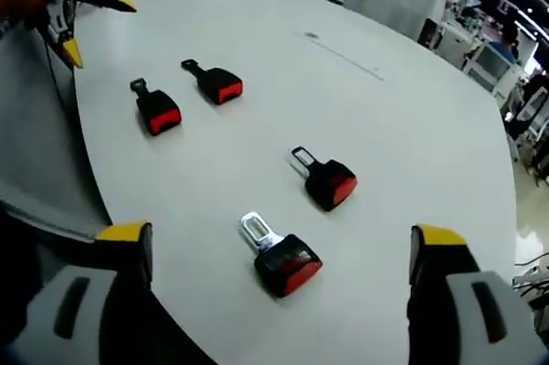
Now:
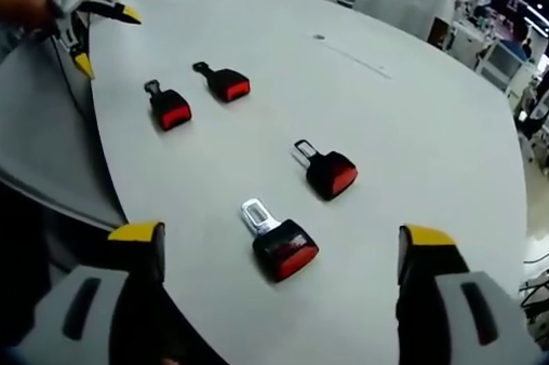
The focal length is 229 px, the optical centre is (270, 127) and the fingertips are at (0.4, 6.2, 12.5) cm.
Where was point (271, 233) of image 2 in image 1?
[274, 249]
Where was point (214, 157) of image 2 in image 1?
[207, 165]
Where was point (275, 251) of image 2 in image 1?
[279, 268]
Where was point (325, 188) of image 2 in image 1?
[326, 199]
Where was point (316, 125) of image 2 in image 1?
[311, 130]
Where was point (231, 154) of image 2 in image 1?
[225, 163]
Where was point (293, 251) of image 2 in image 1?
[297, 267]
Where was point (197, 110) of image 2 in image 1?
[186, 113]
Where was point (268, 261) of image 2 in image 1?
[271, 278]
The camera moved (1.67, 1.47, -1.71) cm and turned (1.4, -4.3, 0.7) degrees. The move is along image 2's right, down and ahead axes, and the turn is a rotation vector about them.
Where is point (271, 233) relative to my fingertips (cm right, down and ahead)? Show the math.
Match in image 1: (274, 249)
Lens distortion: too large to triangulate
Depth ≈ 19.1 cm
Right of the camera ≈ 0.1 cm
Down from the camera ≈ 9.5 cm
From the fingertips = (right, down, depth) − fingertips = (0.1, 9.5, 19.1) − (0.4, 6.2, 12.5) = (-0.3, 3.3, 6.6) cm
Is that point where the fingertips would close? no
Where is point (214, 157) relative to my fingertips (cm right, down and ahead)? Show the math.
Match in image 1: (207, 165)
Lens distortion: small
Corrected for the turn = (207, 165) rotated by (-1.4, 4.3, -0.7) degrees = (225, 171)
Parallax in y = 171 − 157 = 14 px
Pixels from centre = 171 − 127 = 44 px
Depth = (focal length × move down − pixels from centre × move ahead) / parallax = (229 × 1.47 − 44 × (-1.71)) / 14 = (336.63 − (-75.24)) / 14 = 411.87 / 14 = 29.4 cm
Right of the camera ≈ -7.4 cm
Down from the camera ≈ 3.9 cm
From the fingertips = (right, down, depth) − fingertips = (-7.4, 3.9, 29.4) − (0.4, 6.2, 12.5) = (-7.8, -2.3, 16.9) cm
Is that point where the fingertips would close? no
